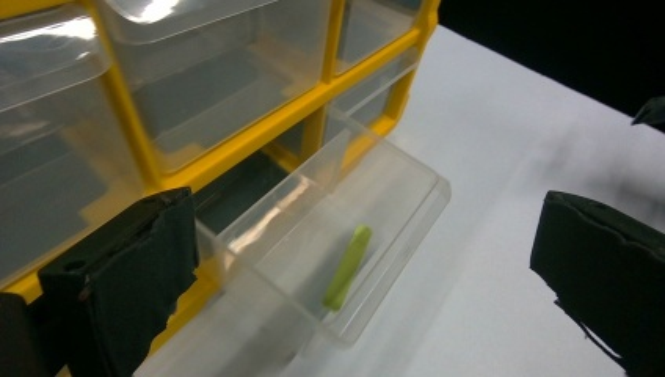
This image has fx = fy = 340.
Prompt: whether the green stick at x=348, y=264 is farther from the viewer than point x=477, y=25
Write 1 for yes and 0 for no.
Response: 0

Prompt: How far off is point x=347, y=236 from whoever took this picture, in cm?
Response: I'd say 28.6 centimetres.

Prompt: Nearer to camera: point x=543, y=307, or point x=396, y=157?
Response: Point x=396, y=157 is closest.

